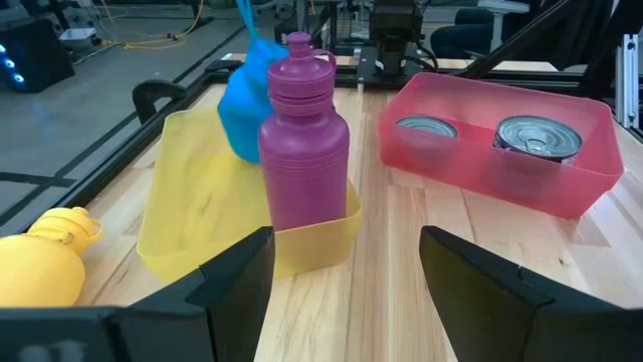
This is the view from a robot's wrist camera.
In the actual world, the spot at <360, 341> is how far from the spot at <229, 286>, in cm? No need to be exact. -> 22 cm.
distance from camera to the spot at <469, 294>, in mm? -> 78 mm.
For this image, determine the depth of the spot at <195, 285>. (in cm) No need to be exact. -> 7 cm.
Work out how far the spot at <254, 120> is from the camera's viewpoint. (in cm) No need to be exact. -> 37 cm.
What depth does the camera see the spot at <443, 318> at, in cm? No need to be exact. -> 9 cm.
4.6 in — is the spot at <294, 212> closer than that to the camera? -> No.
